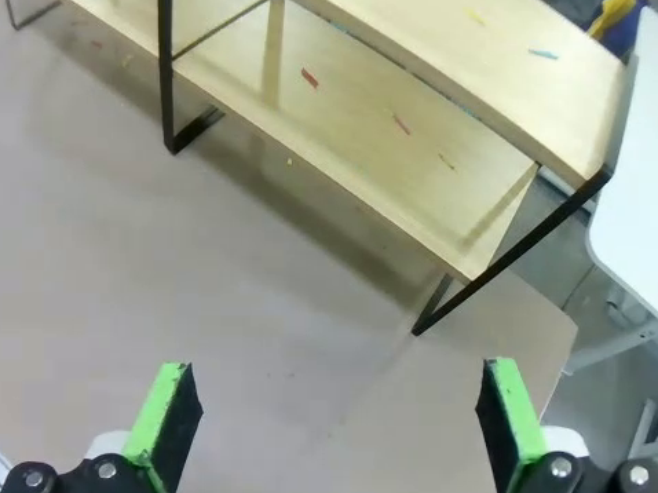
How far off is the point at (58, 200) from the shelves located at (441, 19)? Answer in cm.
50.3

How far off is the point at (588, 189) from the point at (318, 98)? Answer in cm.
31.0

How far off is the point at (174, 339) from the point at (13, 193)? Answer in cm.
29.9

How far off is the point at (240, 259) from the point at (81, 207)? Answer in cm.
21.7

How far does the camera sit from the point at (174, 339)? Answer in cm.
53.7

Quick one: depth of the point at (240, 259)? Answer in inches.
23.4

